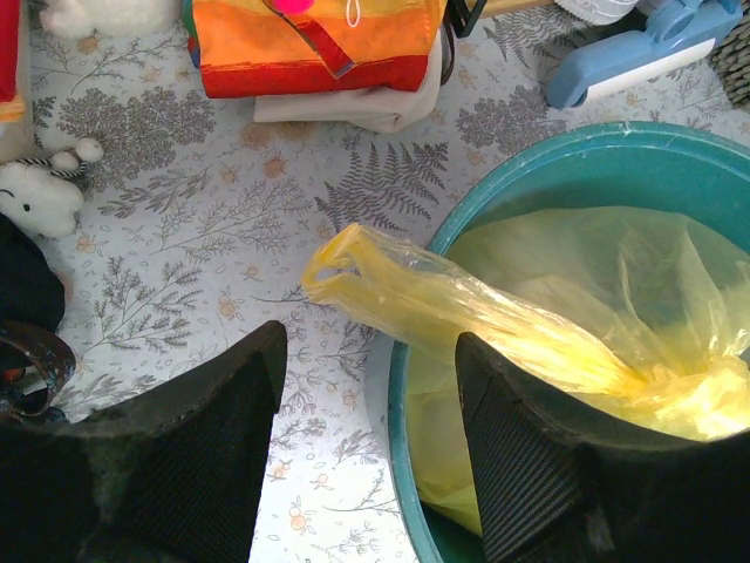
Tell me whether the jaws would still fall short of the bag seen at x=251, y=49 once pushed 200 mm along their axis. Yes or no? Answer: yes
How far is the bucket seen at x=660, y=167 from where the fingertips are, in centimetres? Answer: 17.6 cm
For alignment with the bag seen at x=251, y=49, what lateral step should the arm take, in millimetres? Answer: 118 mm left
